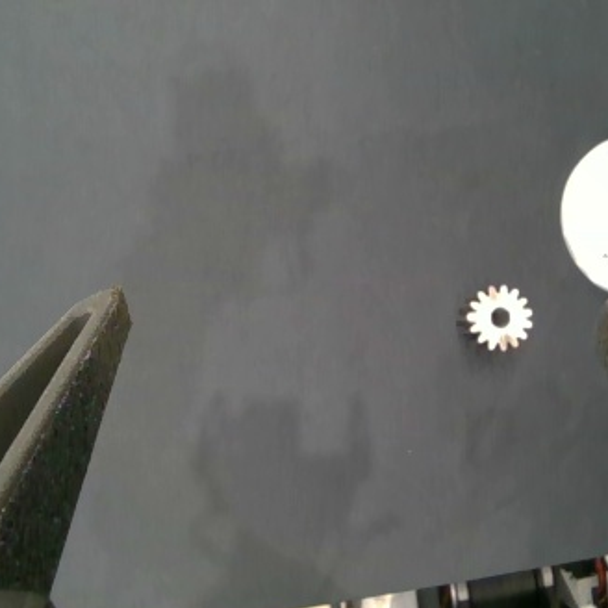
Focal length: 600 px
Determine whether the smaller gear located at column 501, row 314 must move left or right to become horizontally centred in the image.
1) left
2) right
-> 1) left
Is the smaller gear too wide for gripper fingers that max out at 10 cm?
1) Yes
2) No
-> 2) No
